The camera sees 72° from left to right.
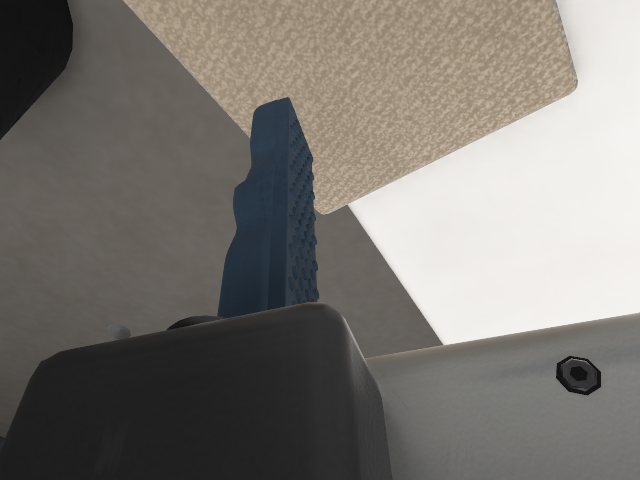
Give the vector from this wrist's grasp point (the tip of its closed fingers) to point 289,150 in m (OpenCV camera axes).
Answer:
(-0.003, 0.012, -0.023)

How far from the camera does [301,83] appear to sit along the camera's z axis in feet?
0.81

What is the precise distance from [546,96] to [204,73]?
7.62 inches

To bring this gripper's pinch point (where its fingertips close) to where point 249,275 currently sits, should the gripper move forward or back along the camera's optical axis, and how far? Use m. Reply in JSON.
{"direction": "back", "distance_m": 0.049}

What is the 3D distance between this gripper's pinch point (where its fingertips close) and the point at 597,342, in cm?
10.1

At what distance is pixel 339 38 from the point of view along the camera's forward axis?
229mm

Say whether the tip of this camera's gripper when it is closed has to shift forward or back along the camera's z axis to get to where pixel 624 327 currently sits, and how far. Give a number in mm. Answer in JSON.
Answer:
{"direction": "back", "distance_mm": 82}

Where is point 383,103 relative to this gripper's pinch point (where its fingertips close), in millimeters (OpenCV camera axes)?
(42, -45, 123)

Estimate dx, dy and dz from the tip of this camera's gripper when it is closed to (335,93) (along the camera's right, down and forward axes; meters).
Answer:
(0.014, -0.049, 0.119)

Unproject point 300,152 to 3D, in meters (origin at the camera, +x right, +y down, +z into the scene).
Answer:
(-0.005, -0.024, 0.123)

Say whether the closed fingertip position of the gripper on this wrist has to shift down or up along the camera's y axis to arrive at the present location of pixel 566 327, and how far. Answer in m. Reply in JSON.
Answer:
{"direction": "down", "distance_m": 0.045}

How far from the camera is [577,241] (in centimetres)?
35.7

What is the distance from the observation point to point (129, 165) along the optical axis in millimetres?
1351

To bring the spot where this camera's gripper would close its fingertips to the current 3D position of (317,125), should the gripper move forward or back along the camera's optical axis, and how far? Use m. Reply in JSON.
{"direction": "forward", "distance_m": 0.134}

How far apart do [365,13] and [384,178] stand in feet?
0.35

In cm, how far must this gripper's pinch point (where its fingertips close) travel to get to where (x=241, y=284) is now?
6.6

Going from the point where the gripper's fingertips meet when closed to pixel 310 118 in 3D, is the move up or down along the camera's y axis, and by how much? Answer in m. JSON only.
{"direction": "up", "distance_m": 0.038}

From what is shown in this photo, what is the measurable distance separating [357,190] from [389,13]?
11.5cm

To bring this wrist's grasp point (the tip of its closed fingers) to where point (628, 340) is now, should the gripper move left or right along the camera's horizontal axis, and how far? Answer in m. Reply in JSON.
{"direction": "right", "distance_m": 0.039}

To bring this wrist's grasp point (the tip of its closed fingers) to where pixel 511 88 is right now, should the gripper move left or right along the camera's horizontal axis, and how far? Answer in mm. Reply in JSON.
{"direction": "right", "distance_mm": 113}
